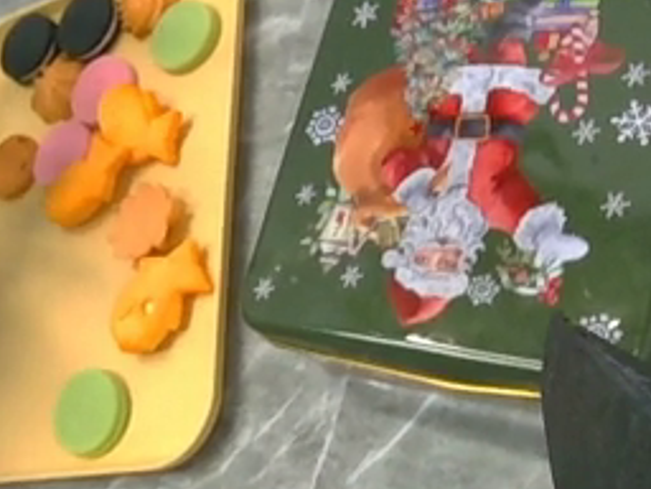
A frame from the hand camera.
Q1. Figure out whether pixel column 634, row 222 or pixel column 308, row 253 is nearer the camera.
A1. pixel column 634, row 222

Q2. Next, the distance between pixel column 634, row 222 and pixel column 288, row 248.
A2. 13.7 centimetres

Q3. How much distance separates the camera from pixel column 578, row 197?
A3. 34.2 centimetres

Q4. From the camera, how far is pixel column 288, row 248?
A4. 40.2 centimetres

